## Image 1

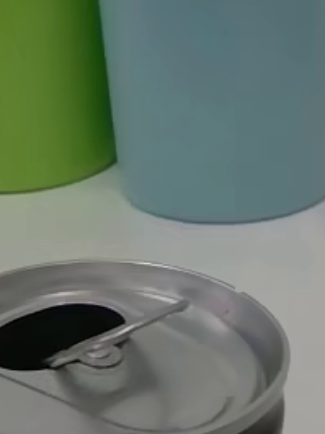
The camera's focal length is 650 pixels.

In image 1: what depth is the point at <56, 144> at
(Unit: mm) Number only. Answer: 466
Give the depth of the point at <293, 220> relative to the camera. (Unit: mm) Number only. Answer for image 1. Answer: 403
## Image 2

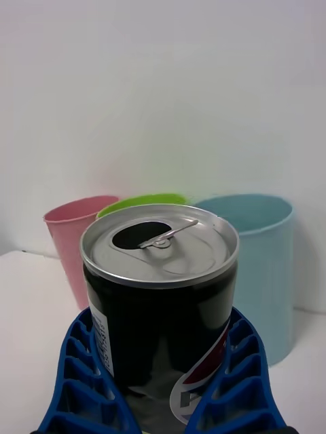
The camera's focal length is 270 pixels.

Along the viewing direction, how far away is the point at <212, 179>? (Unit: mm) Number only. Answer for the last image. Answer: 480
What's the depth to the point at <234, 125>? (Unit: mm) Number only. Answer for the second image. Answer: 422
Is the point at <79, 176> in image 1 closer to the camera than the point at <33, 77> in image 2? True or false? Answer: true
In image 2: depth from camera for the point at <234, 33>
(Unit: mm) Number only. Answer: 375
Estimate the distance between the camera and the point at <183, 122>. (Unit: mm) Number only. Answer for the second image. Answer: 468
